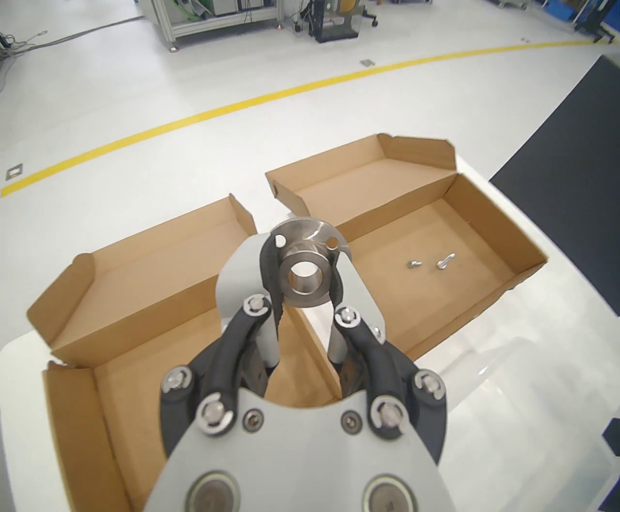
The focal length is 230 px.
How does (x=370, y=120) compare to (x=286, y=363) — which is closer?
(x=286, y=363)

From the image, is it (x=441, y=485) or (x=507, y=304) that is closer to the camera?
(x=441, y=485)

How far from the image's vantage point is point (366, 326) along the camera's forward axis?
0.08 meters

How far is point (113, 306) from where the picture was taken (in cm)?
33.1

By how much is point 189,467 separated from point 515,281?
0.48m

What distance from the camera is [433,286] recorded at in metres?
0.39

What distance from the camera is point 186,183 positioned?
139.4cm

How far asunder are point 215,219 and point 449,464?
1.889 ft

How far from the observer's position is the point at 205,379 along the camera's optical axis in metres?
0.07

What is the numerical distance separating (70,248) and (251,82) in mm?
1810

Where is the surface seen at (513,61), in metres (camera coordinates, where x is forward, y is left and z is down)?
(2.459, -2.537, -2.380)

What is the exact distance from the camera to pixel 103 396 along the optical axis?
0.31 m

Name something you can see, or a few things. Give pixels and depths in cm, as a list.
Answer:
- silver metal flanged bushing (310, 232): 13.2 cm

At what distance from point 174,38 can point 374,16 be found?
7.367 ft

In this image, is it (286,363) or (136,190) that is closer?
(286,363)

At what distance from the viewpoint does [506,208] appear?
0.48m

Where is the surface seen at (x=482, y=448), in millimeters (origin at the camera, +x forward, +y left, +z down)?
(293, -249, 261)

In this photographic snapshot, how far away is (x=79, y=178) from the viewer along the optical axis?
1403 mm
